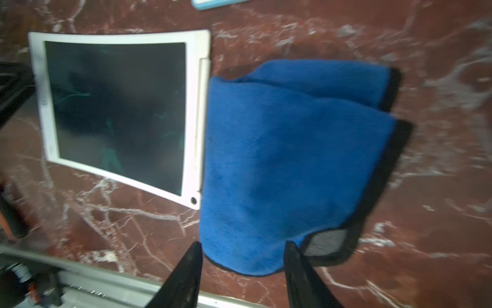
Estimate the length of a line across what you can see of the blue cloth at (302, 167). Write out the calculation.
True span ≈ 12.5 cm
Opposite edges: (205, 161), (371, 172)
Apparent span = √((371 - 205)² + (172 - 161)²) = 166 px
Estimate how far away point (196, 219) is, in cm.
19.3
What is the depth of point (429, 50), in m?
0.110
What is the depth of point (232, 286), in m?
0.193
